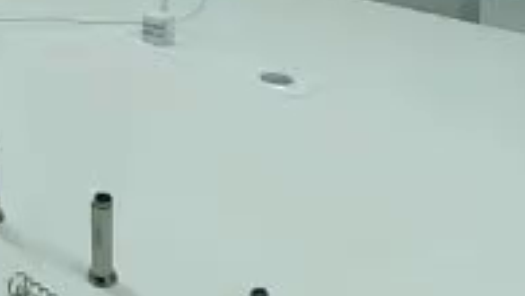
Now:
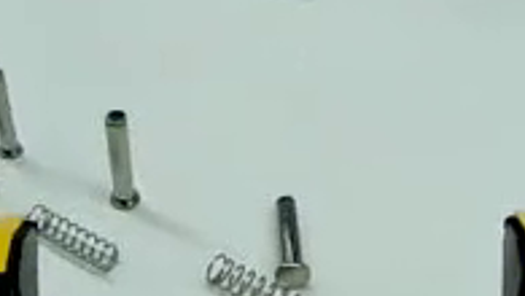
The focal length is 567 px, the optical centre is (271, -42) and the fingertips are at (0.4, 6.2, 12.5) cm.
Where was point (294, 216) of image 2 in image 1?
out of view
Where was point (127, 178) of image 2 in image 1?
[107, 257]
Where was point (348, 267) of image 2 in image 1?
out of view
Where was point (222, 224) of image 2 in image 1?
out of view
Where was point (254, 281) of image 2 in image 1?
out of view
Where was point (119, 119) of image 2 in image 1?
[105, 202]
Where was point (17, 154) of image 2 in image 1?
out of view
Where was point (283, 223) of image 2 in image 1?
out of view
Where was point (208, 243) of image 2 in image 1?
out of view
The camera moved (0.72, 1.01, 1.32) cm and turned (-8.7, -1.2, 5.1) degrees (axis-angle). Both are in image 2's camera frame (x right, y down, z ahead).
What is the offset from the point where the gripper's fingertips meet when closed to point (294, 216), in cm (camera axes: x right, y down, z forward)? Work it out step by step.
In image 1: out of view, so can't triangulate
Estimated depth ~ 26.6 cm
Right of the camera ~ 1.2 cm
Down from the camera ~ 13.1 cm
From the fingertips = (right, down, depth) - fingertips = (1.2, 13.1, 26.6) - (0.4, 6.2, 12.5) = (0.8, 6.9, 14.1) cm
Would the fingertips close on that exact spot? no
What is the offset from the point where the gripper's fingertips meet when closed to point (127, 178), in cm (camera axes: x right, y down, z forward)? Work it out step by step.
In image 1: (107, 257)
Lens distortion: too large to triangulate
Estimated depth ~ 28.2 cm
Right of the camera ~ -7.7 cm
Down from the camera ~ 11.9 cm
From the fingertips = (right, down, depth) - fingertips = (-7.7, 11.9, 28.2) - (0.4, 6.2, 12.5) = (-8.1, 5.7, 15.7) cm
Would the fingertips close on that exact spot? no
